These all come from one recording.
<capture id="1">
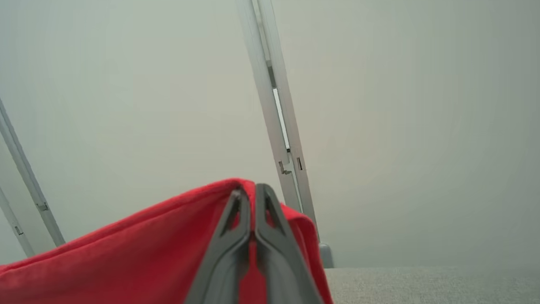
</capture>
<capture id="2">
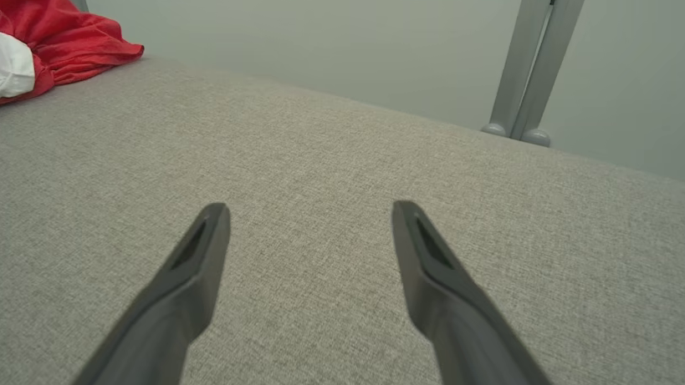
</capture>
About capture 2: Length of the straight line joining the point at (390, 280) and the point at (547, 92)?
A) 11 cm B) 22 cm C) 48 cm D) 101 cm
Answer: C
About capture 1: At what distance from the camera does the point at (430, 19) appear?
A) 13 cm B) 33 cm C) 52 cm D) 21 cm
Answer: C
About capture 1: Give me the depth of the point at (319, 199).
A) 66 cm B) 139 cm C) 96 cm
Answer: A
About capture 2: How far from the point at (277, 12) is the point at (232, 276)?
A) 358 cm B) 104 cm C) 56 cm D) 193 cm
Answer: C
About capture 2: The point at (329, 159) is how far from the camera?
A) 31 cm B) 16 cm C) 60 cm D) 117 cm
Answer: A
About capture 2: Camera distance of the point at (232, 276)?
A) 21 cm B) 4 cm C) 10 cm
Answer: A
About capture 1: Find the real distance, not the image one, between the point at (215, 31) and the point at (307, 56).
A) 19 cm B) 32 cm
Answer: A
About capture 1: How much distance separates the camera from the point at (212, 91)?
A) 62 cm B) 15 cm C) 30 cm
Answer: A
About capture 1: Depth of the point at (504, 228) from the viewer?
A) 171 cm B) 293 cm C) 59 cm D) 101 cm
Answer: C
